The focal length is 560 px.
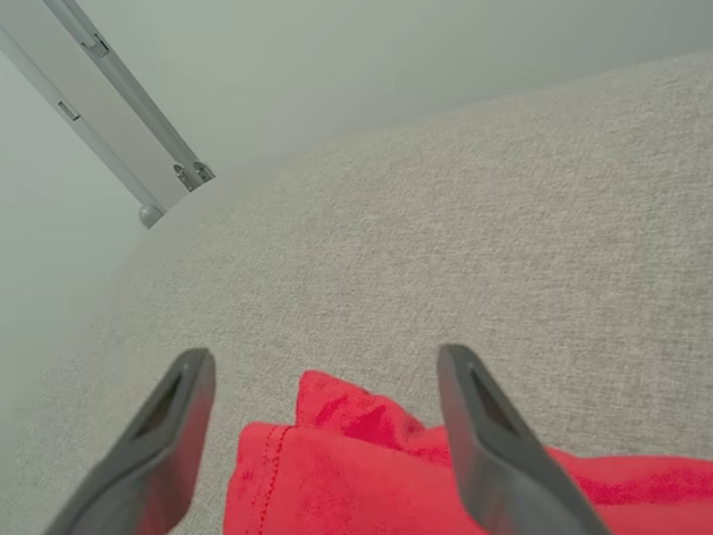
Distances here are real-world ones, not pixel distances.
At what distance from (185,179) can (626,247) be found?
3.297ft

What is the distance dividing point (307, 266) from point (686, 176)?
0.192m

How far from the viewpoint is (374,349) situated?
0.844 ft

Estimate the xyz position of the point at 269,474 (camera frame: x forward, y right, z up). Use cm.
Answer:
(18.1, -2.9, -6.9)

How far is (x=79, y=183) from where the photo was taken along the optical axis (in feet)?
3.030

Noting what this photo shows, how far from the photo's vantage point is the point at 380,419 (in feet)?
0.640

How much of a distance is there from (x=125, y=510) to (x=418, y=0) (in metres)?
0.693

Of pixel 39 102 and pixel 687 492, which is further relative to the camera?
pixel 39 102

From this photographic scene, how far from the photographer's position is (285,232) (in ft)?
1.280

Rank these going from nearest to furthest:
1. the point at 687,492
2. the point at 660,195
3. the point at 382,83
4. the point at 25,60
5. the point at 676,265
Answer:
the point at 687,492 < the point at 676,265 < the point at 660,195 < the point at 382,83 < the point at 25,60

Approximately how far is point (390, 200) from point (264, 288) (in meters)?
0.094

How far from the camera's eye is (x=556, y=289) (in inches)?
9.10

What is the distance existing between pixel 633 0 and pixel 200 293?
0.498 m

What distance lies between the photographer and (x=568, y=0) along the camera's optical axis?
60.1cm

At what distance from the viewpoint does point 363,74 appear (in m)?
0.777

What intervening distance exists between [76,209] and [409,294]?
818 mm

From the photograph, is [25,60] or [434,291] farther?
[25,60]

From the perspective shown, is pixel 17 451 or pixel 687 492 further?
pixel 17 451

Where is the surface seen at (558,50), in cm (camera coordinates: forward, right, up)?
(64.2, 21.4, 23.2)

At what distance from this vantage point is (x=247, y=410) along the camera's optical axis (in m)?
0.272

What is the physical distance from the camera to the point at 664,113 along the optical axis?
0.287 meters

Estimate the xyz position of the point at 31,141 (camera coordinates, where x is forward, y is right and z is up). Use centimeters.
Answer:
(86.3, -51.8, 20.3)

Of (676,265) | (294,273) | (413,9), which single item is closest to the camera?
(676,265)
